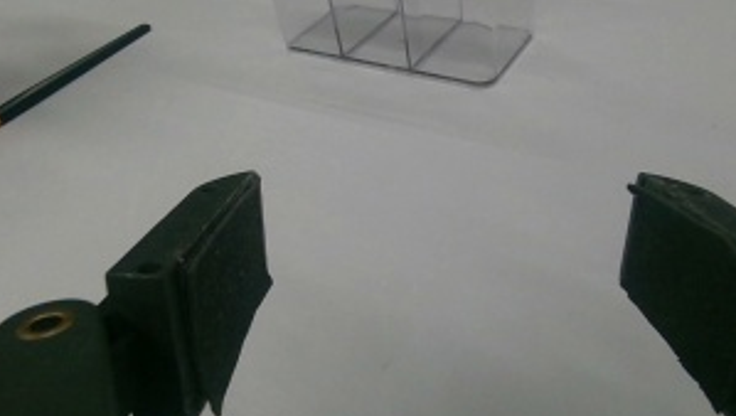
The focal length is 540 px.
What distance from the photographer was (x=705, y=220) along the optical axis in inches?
3.01

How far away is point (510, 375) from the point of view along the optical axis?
0.483 feet

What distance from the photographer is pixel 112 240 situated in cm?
21.4

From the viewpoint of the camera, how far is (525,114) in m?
0.227

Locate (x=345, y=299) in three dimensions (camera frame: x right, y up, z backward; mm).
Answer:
(-7, -29, -175)

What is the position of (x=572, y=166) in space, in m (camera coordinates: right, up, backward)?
(0.078, 0.016, -0.200)

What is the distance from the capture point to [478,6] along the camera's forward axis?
0.708 feet

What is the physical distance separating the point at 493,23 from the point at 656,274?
0.159m

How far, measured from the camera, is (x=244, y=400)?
0.514 feet

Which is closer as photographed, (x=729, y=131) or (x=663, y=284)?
(x=663, y=284)

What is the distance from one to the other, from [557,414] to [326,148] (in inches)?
5.56

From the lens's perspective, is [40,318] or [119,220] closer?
[40,318]

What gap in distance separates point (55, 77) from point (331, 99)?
169 mm

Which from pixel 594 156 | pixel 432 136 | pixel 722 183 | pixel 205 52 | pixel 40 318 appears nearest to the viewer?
pixel 40 318

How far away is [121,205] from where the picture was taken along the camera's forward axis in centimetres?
22.8

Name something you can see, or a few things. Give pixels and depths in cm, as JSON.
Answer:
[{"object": "brush", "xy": [30, 94], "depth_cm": 30.2}]

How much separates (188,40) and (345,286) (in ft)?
0.742

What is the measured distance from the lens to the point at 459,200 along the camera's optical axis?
7.80 inches
